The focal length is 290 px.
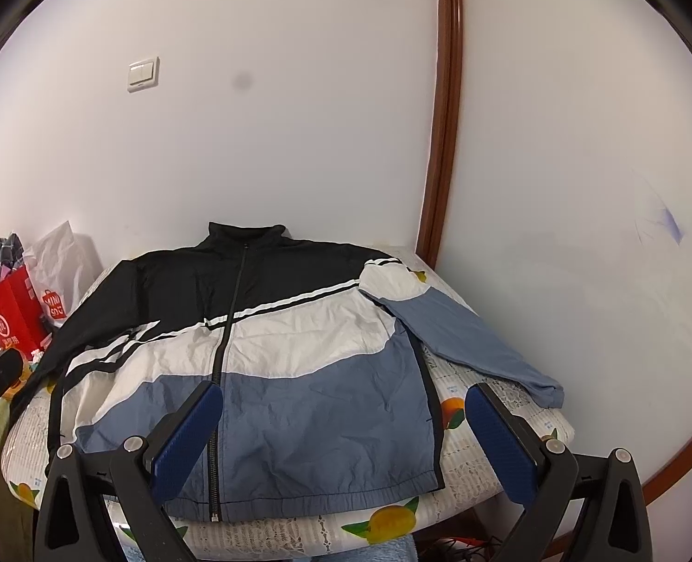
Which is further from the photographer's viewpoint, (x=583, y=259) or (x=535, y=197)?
(x=535, y=197)

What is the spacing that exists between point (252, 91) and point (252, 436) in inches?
27.85

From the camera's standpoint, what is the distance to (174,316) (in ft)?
1.489

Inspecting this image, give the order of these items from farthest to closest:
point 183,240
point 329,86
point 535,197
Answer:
point 183,240 > point 329,86 > point 535,197

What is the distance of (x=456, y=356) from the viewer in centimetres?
42.4

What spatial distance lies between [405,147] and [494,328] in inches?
21.02

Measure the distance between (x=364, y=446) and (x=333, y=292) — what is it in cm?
34.6

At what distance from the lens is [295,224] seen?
0.760m

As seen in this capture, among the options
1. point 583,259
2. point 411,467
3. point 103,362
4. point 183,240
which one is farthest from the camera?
point 183,240

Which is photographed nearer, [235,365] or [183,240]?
[235,365]

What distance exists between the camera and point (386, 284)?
1.916 ft

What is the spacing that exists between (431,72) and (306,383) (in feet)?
2.719

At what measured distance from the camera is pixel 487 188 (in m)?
0.606

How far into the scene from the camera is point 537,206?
1.535 feet

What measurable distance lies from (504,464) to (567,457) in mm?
22

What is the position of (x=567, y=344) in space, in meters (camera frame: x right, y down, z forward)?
(0.415, 0.111, 0.409)

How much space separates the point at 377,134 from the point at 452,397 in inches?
25.65

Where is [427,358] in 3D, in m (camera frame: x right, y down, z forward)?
(0.130, 0.121, 0.433)

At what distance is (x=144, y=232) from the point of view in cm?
63.8

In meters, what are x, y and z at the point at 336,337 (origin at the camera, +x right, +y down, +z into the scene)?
(-0.014, 0.090, 0.450)

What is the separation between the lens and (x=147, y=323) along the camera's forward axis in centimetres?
43.1

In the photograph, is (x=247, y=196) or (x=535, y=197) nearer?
(x=535, y=197)

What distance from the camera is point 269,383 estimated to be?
0.352 meters
